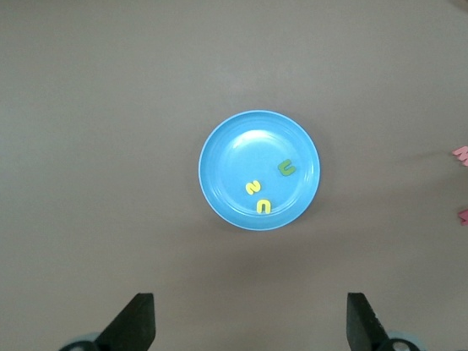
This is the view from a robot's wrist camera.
In the direction the gripper is pointing, how far off is the blue plate at (x=258, y=166)? Measure in meters. Leave out the unit.
Answer:
0.394
Would the tool's pointing direction hit within 0.02 meters of the blue plate at (x=258, y=166)?
Answer:
no
